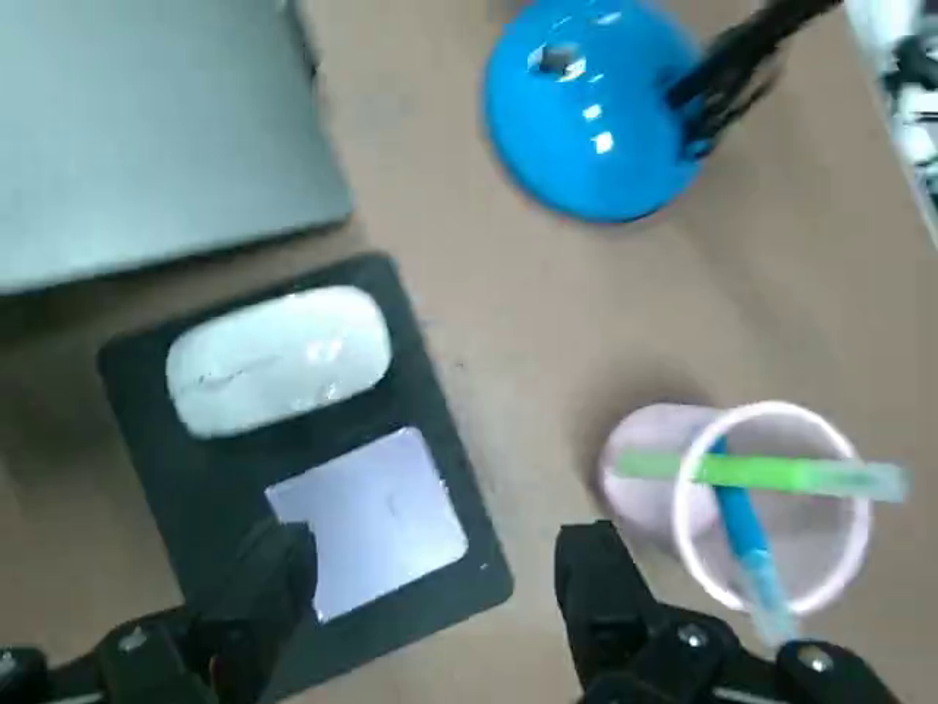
What's your best estimate of how long the white oval mouse at (280, 361) is (meters)? 0.107
I'm about to grab the white oval mouse at (280, 361). How wide is it (meters)? 0.055
The blue desk lamp at (595, 110) or the closed grey laptop at (147, 132), farther from camera? blue desk lamp
From this vantage point, how far off is the pale lilac flat phone at (375, 521) (meters)? 0.289
